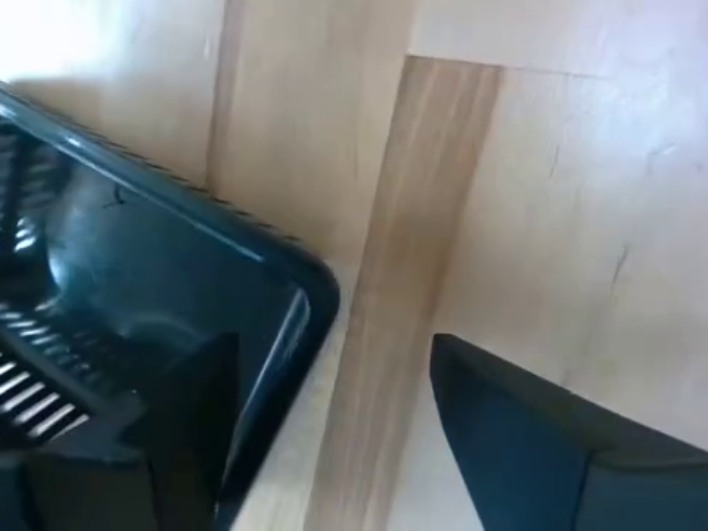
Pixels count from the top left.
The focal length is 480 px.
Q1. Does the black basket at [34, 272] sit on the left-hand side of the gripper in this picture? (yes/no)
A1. Yes

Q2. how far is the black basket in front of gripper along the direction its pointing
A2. Estimated 2.7 inches.

